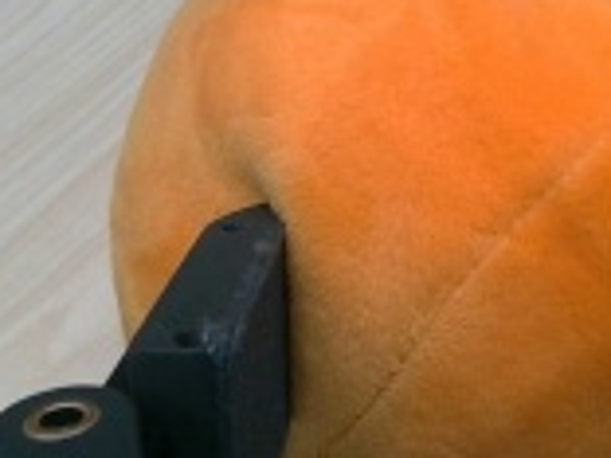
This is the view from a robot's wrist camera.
Measured from the camera, is point (526,193) farther than point (25,131)? Reply YES or NO. NO
What's the distance to point (468,189) from the camera position, in millimetres? Roughly is fine. Digits only. 82
Tell me if point (605,405) is beyond 200 mm from the camera. Reply YES or NO. NO
Compute the depth of point (260,307) in camera coordinates. (Unit: millimetres) Roughly is fine. Digits only. 78
depth of point (327,205)
(Unit: millimetres) Roughly is fine. Digits only. 87
What's the distance from my viewpoint to point (565,197), in millimetres? Roughly is fine. Digits only. 81
